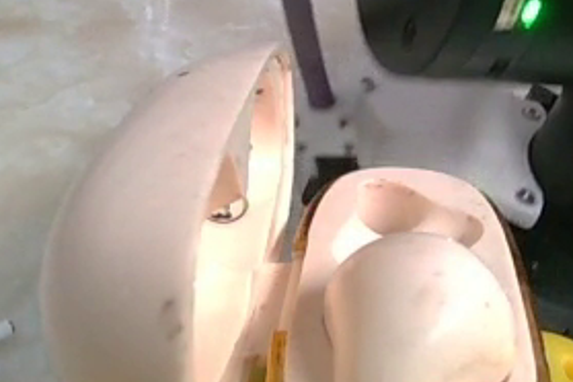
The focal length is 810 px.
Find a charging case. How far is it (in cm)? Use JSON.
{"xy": [171, 286], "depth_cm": 5.6}
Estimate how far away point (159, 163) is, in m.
0.063
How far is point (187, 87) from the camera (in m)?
0.073
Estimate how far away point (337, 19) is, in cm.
57.2
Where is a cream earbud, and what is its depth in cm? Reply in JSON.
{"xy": [417, 315], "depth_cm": 5.9}
